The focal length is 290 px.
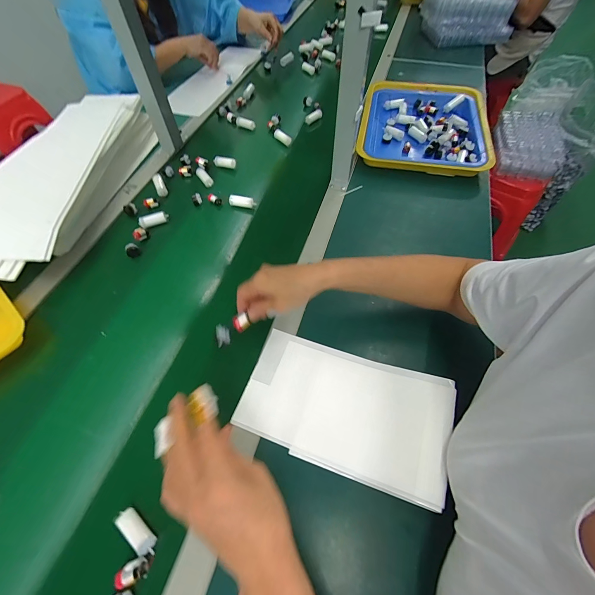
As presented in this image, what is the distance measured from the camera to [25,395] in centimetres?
43.5

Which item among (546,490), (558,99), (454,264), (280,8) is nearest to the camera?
(546,490)

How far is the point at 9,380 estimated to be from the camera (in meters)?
0.445

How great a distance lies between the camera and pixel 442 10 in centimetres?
92.2

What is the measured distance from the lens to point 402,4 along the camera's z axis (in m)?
1.166

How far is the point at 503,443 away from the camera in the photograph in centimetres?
26.0

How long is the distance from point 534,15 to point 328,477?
6.118ft

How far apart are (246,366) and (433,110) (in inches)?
30.80

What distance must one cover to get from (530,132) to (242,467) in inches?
51.88

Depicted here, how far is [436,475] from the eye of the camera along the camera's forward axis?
0.336 metres

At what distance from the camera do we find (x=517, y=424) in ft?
0.841

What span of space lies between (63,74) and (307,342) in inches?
88.46

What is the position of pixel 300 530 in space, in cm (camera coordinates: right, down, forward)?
(0.3, 26.7, 33.7)

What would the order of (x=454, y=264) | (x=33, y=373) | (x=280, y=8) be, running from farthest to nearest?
(x=280, y=8)
(x=33, y=373)
(x=454, y=264)

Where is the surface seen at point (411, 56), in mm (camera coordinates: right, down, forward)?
(371, -784, 955)

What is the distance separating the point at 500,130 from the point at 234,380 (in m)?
1.250

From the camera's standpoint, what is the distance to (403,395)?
0.399 meters

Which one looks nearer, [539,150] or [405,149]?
[405,149]

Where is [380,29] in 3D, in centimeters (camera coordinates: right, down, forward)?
(30.0, -96.6, 105.9)

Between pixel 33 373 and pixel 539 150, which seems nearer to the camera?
pixel 33 373

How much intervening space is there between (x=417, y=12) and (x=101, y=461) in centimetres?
169.8

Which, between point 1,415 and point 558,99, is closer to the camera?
point 1,415

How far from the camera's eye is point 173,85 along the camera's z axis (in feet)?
3.279
